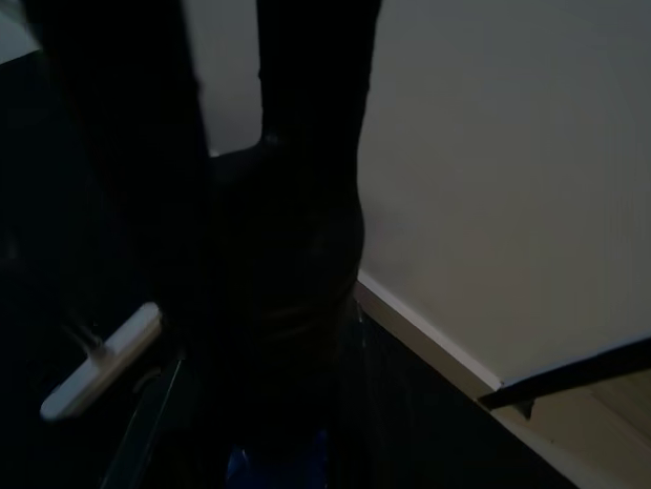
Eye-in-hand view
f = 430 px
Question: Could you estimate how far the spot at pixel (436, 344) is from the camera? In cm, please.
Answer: 72.0cm.

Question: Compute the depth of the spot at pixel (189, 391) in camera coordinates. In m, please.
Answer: 0.070m.

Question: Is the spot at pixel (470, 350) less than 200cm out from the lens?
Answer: Yes.

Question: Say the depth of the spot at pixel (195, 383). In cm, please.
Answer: 7.1cm.

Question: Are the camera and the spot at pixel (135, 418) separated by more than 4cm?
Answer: Yes.

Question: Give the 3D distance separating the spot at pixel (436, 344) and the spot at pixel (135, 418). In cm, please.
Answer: 70.1cm.

